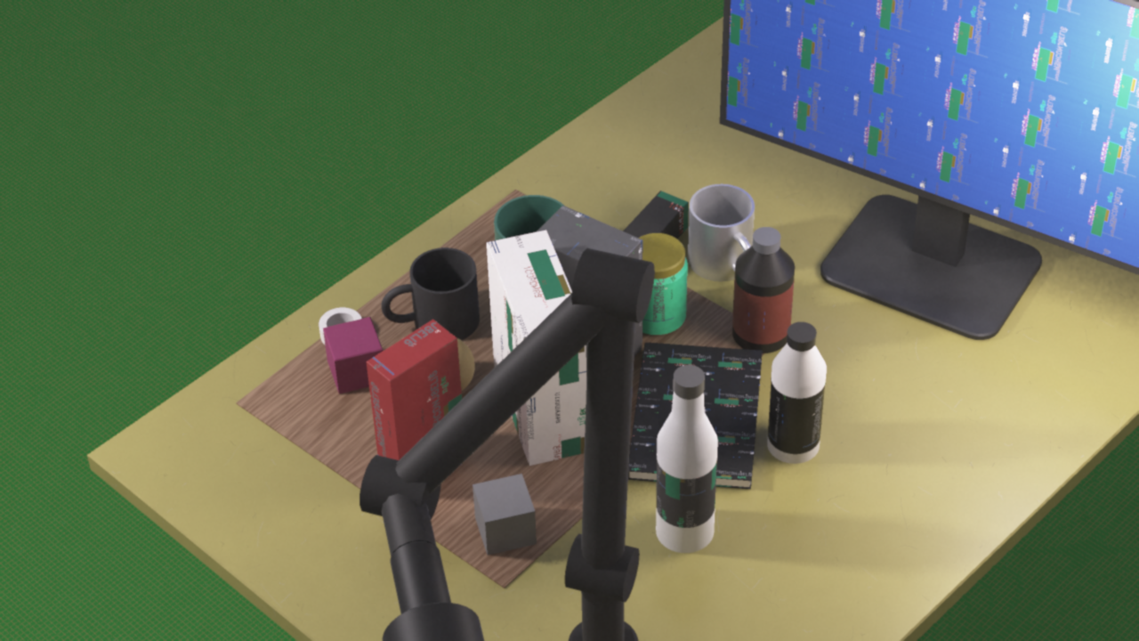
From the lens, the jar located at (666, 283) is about 2.4 m away.
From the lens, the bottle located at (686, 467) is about 2.2 m away.
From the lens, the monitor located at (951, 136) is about 2.4 m away.
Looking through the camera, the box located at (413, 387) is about 2.2 m away.
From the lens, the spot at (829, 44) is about 2.4 m away.
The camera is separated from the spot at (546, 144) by 2.7 m.
